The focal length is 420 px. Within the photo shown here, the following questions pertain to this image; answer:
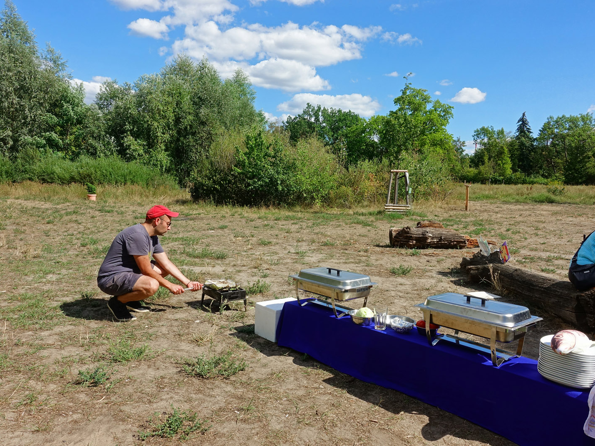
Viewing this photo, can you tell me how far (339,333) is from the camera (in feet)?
13.3

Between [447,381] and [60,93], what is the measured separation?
1473 inches

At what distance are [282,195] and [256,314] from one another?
1691cm

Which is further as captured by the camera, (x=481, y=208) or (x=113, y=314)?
(x=481, y=208)

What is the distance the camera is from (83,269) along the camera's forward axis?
8.14m

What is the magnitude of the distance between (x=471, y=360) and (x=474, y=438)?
546mm

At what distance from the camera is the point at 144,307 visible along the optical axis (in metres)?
6.02

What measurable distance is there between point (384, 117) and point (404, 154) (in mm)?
31268

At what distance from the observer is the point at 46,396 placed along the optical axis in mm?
3544

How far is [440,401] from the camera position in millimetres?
3312

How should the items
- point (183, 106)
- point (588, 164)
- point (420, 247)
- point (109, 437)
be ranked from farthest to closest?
point (588, 164)
point (183, 106)
point (420, 247)
point (109, 437)

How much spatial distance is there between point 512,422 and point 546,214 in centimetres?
2045

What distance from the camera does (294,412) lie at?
11.1 ft

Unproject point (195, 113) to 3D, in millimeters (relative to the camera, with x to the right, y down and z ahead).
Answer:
(-8293, -9003, 34529)

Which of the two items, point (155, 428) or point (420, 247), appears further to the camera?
point (420, 247)

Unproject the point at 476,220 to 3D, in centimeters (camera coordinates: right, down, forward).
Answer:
(757, -13, 1746)

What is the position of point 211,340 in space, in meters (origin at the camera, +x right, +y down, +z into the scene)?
(-0.99, 1.36, 4.86)

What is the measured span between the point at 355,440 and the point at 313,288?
5.17ft

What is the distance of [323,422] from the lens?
3.25m

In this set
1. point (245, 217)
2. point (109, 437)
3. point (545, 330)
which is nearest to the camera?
point (109, 437)

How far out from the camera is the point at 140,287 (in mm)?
5306

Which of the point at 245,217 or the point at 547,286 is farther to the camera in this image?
the point at 245,217

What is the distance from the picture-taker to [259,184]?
21.5 meters
